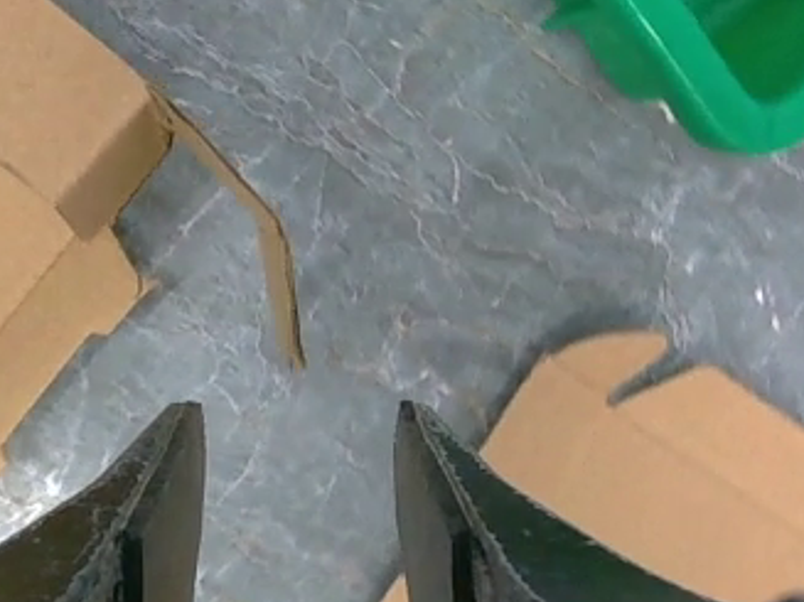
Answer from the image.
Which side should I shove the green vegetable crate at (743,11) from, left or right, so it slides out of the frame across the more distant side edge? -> right
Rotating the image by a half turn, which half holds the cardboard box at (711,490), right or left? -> left
